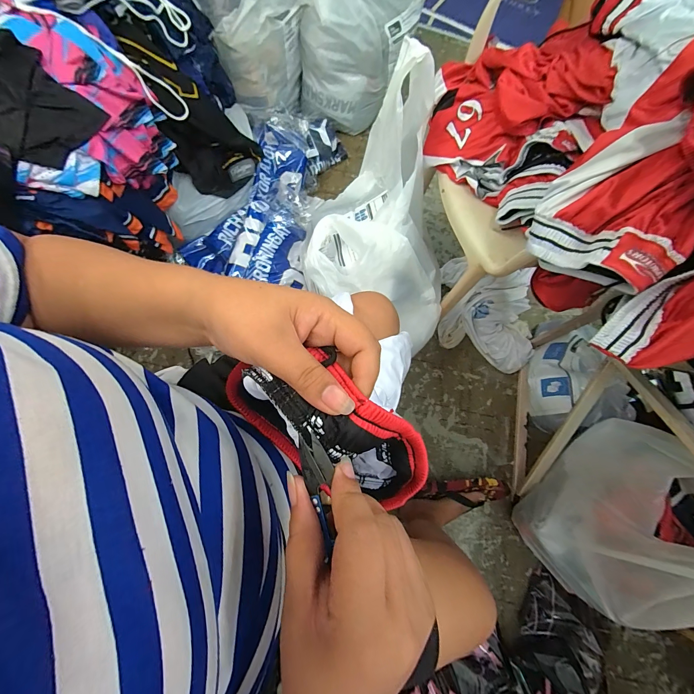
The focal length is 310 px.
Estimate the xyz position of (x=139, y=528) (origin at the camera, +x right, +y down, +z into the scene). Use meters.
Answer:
(-0.100, 0.088, 0.149)

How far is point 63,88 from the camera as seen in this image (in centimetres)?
55.0

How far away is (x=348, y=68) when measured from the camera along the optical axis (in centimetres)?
105.4

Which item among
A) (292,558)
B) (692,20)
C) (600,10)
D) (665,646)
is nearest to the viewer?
(292,558)

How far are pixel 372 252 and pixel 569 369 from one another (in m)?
0.61

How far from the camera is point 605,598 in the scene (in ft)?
2.18

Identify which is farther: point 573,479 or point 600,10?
point 573,479

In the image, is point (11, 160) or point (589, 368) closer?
point (11, 160)

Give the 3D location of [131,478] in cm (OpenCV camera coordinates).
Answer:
(-11.0, 6.7, 15.8)

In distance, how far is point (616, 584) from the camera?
63.5 centimetres

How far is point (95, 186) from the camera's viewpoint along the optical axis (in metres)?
0.60

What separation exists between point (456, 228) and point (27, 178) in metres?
0.81

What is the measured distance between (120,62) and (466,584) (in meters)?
1.21

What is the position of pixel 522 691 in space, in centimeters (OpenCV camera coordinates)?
(40.9, 80.2, 72.0)

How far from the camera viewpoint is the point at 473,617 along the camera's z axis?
0.42m

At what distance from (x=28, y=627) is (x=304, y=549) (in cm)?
10.8

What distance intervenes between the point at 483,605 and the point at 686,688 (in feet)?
2.94

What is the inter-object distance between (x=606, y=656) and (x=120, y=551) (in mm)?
1249

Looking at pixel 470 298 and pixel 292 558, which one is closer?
pixel 292 558

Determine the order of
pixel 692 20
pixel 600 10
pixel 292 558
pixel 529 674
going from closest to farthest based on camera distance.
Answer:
pixel 292 558, pixel 692 20, pixel 600 10, pixel 529 674

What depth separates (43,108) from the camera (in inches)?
20.82

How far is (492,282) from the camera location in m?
1.02

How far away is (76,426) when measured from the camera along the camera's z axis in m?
0.15
